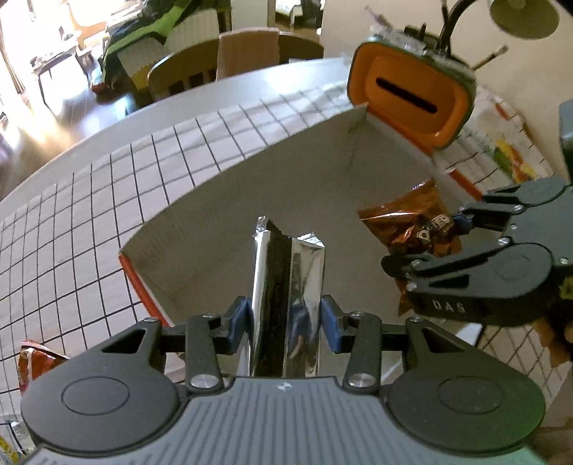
Input: Would you say the bench at <90, 200> or the copper Oreo bag at <412, 229> is farther from the camera?
Output: It would be the bench.
Input: i need the depth for the open cardboard box at <201, 229>
(Unit: m)
Output: About 0.223 m.
Input: Please give distance of the bench at <90, 200> from the silver foil packet at <287, 308>. (Unit: m)
Output: My estimate is 0.346 m.
